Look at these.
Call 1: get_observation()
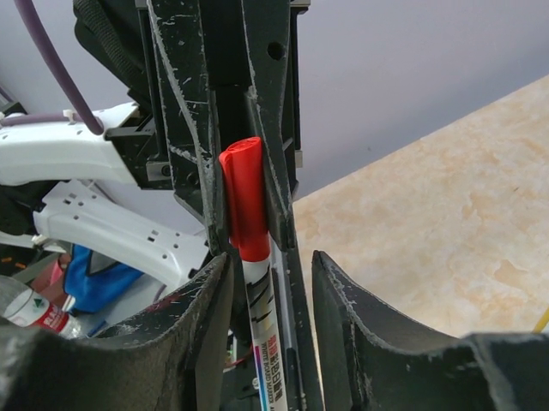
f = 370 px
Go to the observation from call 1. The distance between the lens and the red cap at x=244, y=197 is 12.1cm.
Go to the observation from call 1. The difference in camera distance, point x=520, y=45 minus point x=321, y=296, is 52.0cm.
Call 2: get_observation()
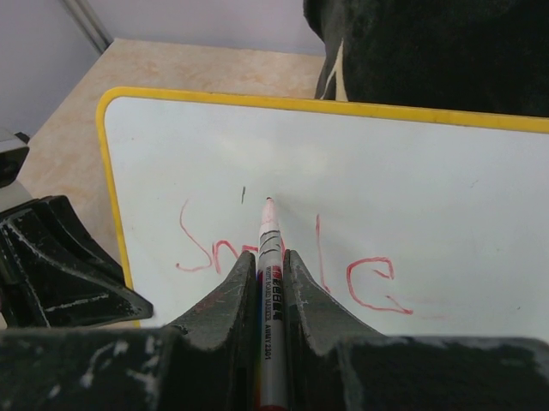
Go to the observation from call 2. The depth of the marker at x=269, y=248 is 14.0cm.
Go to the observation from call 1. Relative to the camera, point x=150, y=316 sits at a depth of 8.1cm.
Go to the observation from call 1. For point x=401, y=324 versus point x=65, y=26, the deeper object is point x=65, y=26.
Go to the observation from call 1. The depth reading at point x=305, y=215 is 67.3cm.
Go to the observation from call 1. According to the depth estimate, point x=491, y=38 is 61.4cm from the camera.
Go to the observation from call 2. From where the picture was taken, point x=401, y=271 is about 20.0cm away.
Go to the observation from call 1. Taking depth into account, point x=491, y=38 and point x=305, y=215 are 43.7cm apart.
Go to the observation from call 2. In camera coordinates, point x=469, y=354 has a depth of 3.3cm.
